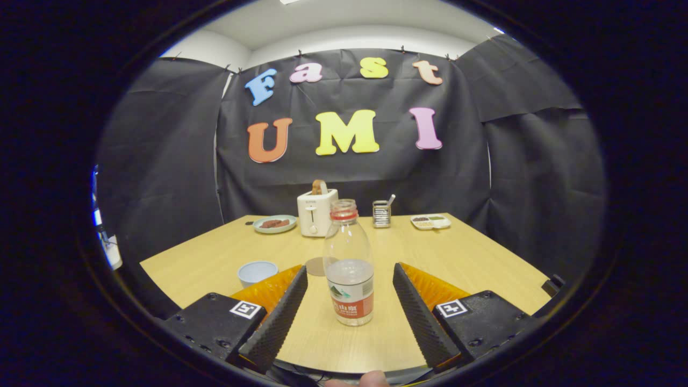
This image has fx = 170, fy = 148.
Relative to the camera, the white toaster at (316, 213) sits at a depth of 23.3 in.
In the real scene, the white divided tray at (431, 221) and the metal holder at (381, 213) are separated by 8.2 in, point to point.
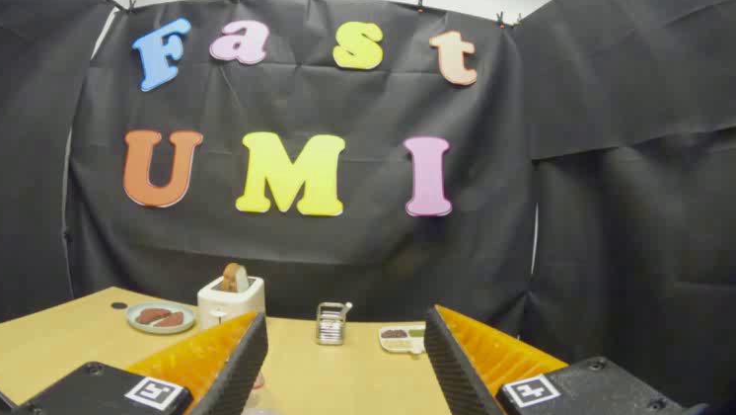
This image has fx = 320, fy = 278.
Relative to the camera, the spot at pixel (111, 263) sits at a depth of 34.0 in.
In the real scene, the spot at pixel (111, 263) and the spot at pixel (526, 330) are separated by 61.3 in, point to point.
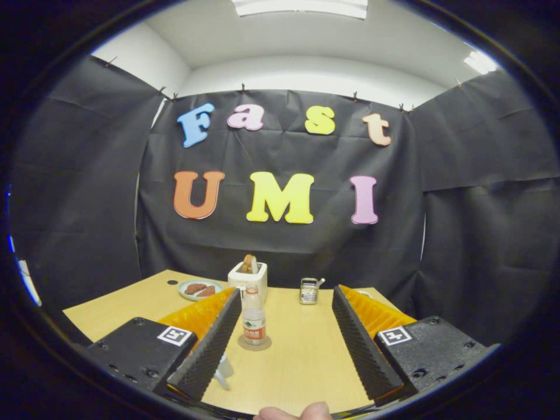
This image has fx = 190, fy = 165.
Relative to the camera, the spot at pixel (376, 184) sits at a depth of 36.6 in.
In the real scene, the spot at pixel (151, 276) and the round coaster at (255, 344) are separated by 29.4 in, point to point.
